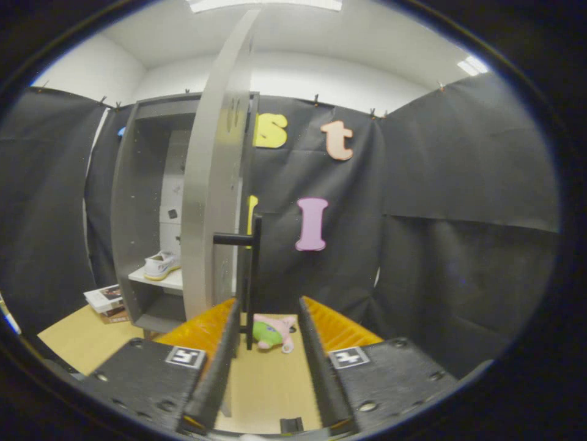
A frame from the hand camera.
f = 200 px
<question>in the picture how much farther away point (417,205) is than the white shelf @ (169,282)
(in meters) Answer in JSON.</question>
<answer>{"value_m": 0.291}</answer>
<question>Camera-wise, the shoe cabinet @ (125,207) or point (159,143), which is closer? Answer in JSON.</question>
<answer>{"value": "shoe cabinet @ (125,207)"}</answer>
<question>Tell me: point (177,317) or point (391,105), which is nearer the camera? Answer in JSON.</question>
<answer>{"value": "point (177,317)"}</answer>
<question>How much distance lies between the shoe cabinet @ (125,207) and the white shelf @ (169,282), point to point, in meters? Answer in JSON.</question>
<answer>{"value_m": 0.297}</answer>
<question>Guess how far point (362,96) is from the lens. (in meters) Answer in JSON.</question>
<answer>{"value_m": 0.949}</answer>
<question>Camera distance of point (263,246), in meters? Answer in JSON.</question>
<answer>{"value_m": 0.915}</answer>
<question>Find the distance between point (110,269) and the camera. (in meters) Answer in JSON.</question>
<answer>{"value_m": 0.757}</answer>
